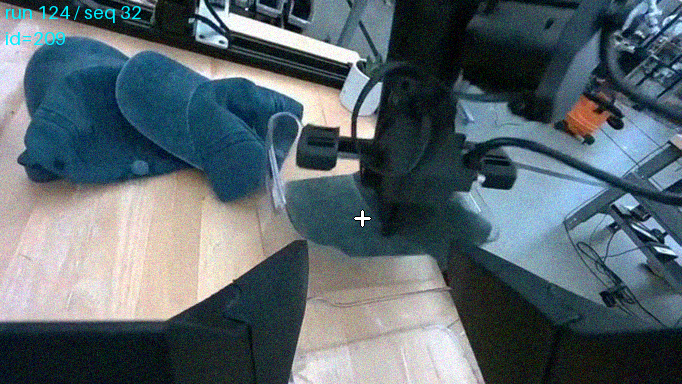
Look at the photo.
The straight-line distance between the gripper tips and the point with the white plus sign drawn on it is 232 millimetres.
